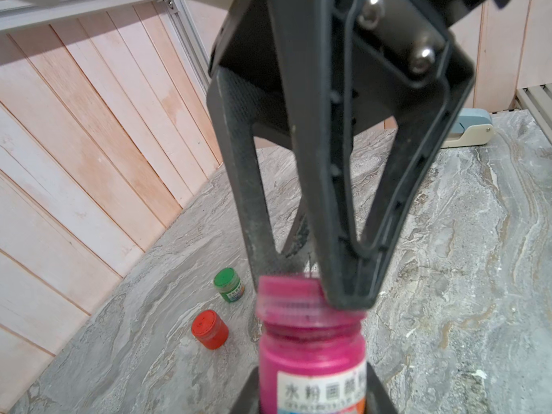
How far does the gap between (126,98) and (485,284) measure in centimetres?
66.8

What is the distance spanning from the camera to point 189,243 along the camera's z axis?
533mm

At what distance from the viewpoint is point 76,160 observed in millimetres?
508

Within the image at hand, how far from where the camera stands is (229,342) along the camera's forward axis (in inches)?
13.26

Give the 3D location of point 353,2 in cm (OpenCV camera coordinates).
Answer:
(1.8, -4.3, 6.2)

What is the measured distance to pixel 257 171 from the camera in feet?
0.326

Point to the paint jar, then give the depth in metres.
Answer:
[310,375], 0.065 metres

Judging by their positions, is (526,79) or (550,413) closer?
(550,413)

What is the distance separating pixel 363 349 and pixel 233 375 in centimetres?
28.0

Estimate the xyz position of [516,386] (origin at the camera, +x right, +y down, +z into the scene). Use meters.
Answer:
(0.200, 0.139, 0.191)

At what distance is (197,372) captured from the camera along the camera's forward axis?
0.325 m

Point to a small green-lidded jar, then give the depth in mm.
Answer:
[229,285], 370 mm

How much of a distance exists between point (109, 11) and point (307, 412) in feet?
2.311

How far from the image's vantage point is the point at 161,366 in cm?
35.3

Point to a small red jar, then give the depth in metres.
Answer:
(209, 329), 0.319 metres

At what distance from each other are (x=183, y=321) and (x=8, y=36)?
1.492 ft

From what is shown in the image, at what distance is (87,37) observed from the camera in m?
0.532

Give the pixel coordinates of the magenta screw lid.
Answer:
(287,299)

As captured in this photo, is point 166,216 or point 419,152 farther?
point 166,216

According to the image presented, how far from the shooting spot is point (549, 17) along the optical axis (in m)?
0.446

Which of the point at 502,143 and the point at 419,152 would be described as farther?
the point at 502,143
